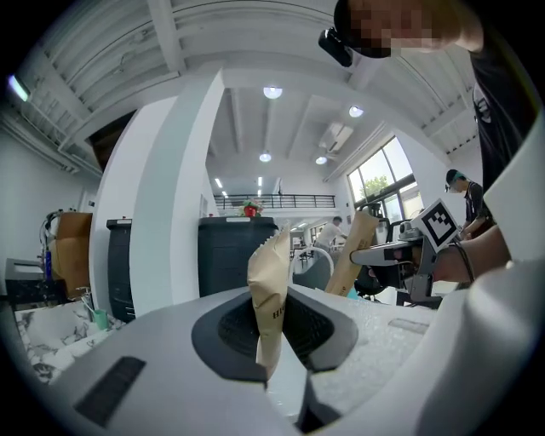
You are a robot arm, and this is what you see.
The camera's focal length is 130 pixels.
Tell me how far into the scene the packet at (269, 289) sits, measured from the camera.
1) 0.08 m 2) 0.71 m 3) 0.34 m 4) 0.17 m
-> 1)
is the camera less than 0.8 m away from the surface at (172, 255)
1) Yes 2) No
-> 1)
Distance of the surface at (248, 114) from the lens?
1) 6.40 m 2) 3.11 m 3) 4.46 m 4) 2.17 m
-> 3)
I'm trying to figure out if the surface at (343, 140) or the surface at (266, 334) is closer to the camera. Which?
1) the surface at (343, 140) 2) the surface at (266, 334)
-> 2)
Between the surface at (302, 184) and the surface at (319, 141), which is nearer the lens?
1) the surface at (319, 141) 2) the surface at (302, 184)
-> 1)
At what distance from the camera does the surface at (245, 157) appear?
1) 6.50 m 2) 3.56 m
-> 1)
